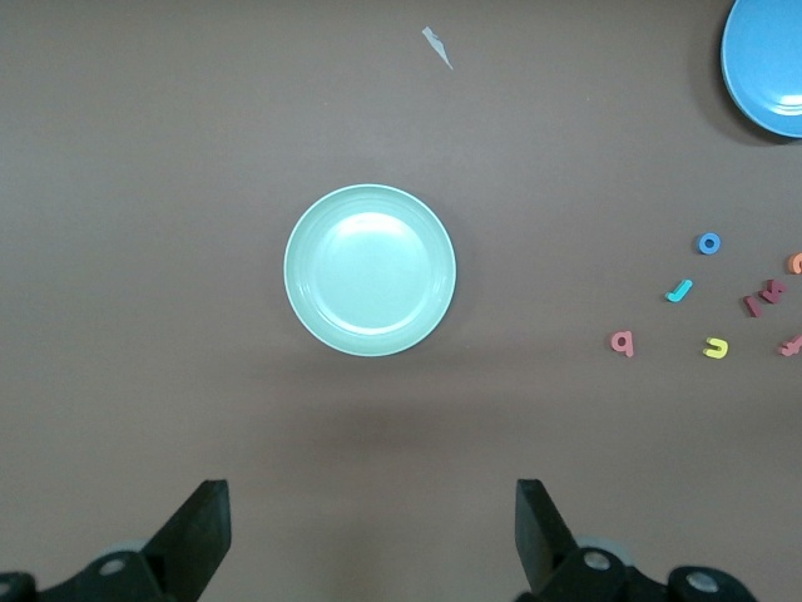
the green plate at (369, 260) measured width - 196 mm
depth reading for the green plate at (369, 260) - 577 mm
